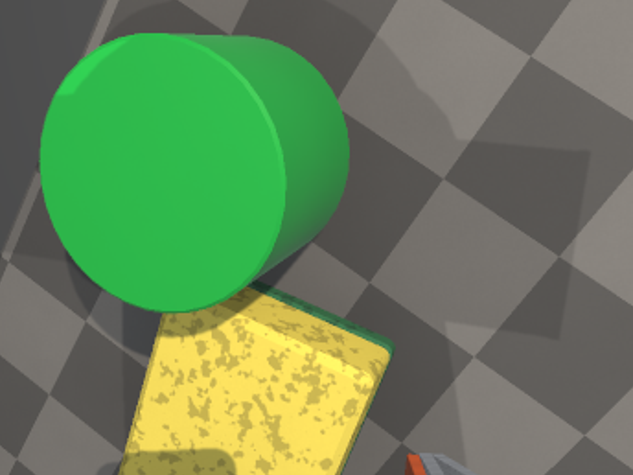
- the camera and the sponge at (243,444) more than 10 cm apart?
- Yes.
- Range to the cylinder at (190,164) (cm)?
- 15.7 cm from the camera.
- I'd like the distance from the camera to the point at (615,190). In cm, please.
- It's 18.2 cm away.
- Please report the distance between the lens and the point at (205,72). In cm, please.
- I'd estimate 15.2 cm.
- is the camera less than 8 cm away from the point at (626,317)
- No.
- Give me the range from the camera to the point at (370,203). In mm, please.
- I'd say 199 mm.
